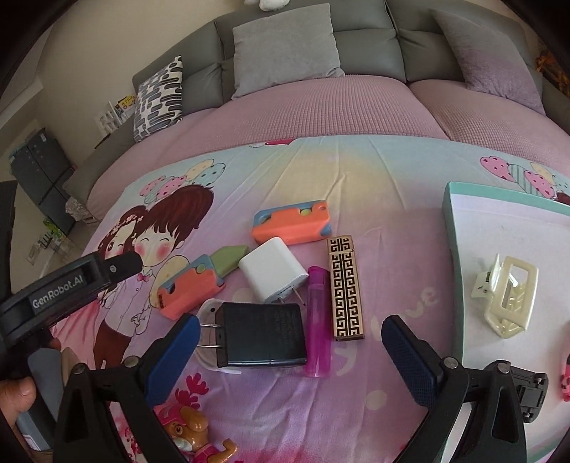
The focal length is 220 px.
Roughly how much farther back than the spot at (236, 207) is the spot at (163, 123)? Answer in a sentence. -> Along the optical axis, the spot at (163, 123) lies beyond the spot at (236, 207) by 20.8 in.
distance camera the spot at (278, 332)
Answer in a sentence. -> The z-distance from the camera to the spot at (278, 332) is 4.9 in.
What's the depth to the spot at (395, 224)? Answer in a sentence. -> Looking through the camera, the spot at (395, 224) is about 6.9 in away.
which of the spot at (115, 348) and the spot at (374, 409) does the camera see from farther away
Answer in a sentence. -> Between the spot at (115, 348) and the spot at (374, 409), the greater distance from the camera belongs to the spot at (115, 348).
